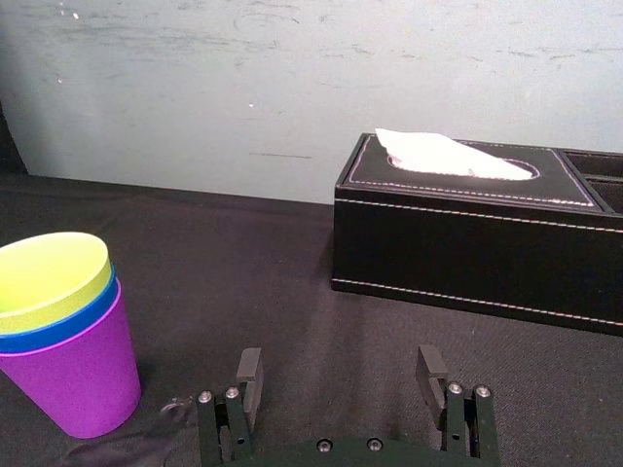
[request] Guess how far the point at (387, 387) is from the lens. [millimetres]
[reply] 241 mm
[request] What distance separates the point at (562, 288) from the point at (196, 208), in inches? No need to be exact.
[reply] 14 in
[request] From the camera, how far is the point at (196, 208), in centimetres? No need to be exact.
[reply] 44 cm
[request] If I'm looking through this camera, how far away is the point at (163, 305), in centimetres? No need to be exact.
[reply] 31 cm
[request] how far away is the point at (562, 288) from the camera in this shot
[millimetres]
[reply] 267 mm
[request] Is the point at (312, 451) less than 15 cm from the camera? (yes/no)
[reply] yes
